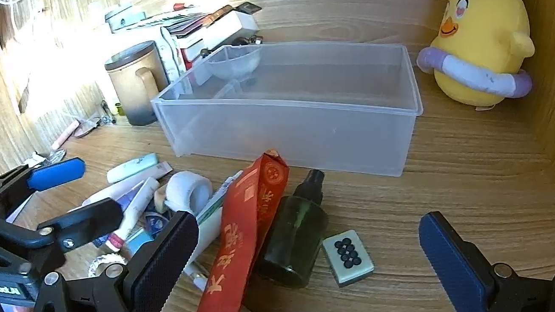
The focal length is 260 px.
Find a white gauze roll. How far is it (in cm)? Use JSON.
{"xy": [186, 193], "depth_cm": 19.3}
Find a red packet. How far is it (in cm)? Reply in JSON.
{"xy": [244, 241], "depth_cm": 15.0}
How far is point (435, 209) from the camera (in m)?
0.20
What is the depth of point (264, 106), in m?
0.21
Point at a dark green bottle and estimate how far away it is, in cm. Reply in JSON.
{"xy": [297, 236], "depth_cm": 15.2}
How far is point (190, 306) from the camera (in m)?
0.15
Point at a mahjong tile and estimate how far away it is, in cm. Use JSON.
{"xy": [349, 256], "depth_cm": 15.9}
